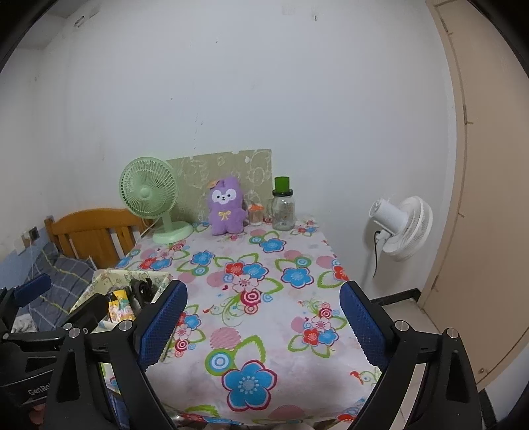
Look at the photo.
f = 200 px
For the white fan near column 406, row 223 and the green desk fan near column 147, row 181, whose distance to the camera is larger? The white fan.
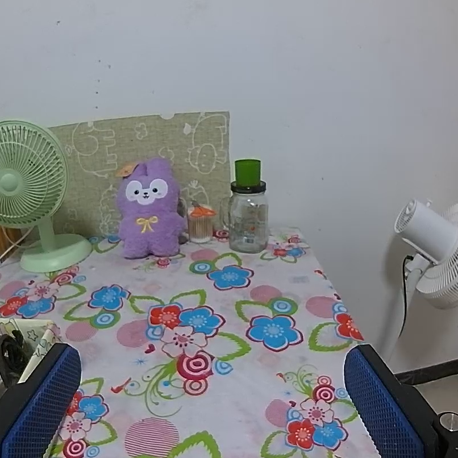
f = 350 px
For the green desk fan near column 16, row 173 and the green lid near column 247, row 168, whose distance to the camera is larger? The green lid.
